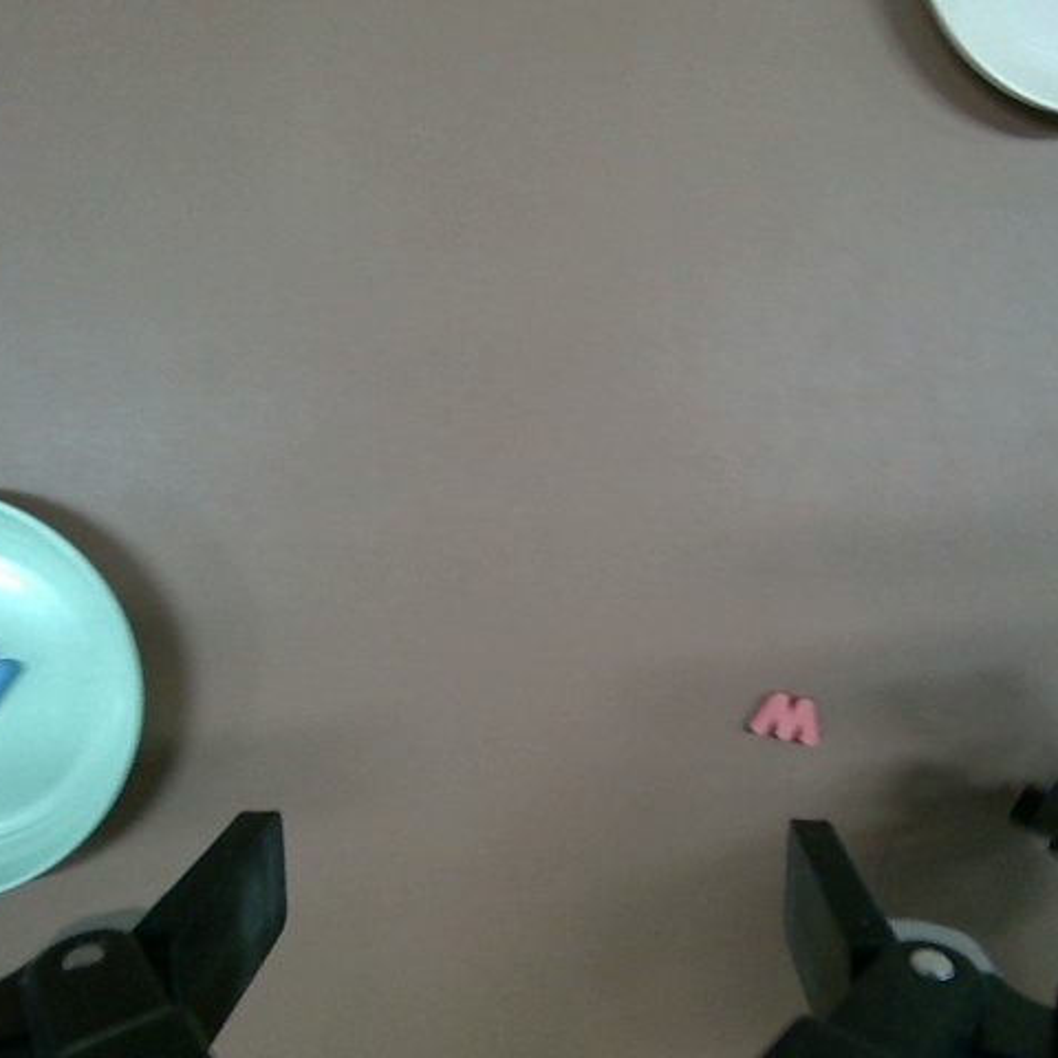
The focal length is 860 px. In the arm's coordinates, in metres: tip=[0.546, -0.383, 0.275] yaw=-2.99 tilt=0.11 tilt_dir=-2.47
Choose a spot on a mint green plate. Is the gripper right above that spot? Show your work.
Mint green plate: at (27, 776)
Where the gripper would land: (520, 641)
Error right in the image ≈ -0.246 m
Error up in the image ≈ -0.059 m
Image right, in the arm's axes = (cos(yaw), sin(yaw)) = (cos(-2.99), sin(-2.99)) = (-0.989, -0.151)
Image up, in the arm's axes = (-sin(yaw), cos(yaw)) = (0.151, -0.989)
Move = error right × image right + error up × image up = -0.246 × (-0.989, -0.151) + (-0.059) × (0.151, -0.989) = (0.234, 0.095) m
New position = tip + move = (0.546, -0.383) + (0.234, 0.095) = (0.780, -0.288) m
Distance to move = √(0.234² + 0.095²) = 0.253 m
Lined up (within 0.02 m)? 0.253 ≥ 0.02, so no
